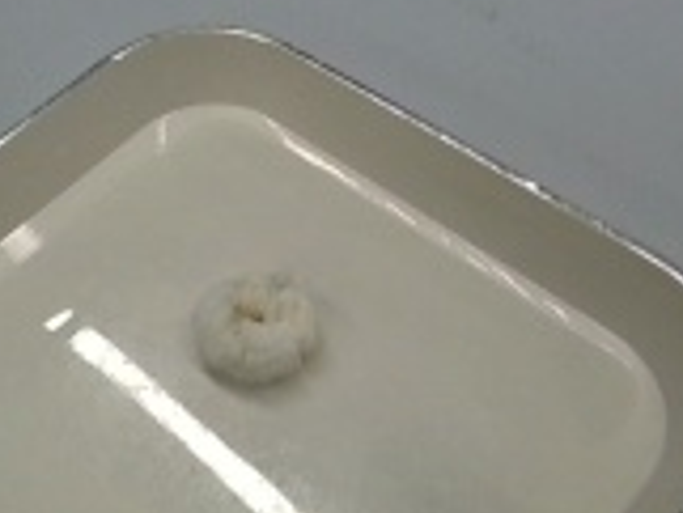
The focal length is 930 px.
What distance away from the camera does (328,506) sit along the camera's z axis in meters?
0.16

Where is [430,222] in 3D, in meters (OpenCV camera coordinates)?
(0.018, -0.007, 0.195)

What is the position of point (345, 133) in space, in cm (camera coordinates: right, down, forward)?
(0.0, -2.6, 20.2)

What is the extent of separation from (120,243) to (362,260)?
0.173 feet

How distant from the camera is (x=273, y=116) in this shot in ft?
0.70

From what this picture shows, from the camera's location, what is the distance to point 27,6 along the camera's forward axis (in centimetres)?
24.9

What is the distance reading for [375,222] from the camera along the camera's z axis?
197mm

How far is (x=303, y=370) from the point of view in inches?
6.97

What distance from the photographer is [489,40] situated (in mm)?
231

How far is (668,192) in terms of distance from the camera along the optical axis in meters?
0.20

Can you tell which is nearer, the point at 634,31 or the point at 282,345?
the point at 282,345

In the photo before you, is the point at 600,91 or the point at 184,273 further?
the point at 600,91

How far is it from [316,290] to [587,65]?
3.51 inches

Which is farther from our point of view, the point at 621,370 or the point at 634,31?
the point at 634,31

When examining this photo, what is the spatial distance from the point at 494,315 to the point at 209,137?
0.08 meters

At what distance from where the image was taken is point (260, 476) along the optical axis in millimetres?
165

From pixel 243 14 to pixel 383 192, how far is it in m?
0.07
